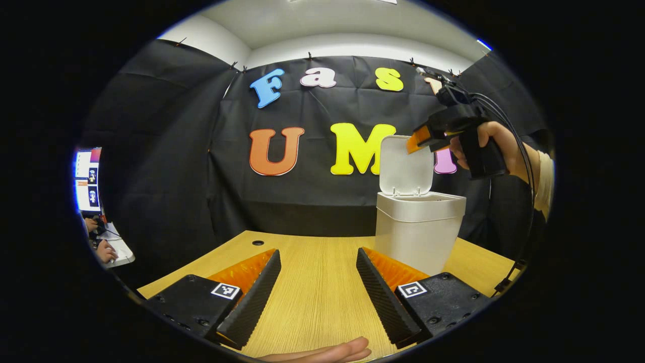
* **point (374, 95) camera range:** 80 centimetres
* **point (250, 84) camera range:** 82 centimetres
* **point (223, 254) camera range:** 46 centimetres
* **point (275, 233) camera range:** 77 centimetres
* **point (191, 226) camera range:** 64 centimetres
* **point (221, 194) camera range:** 79 centimetres
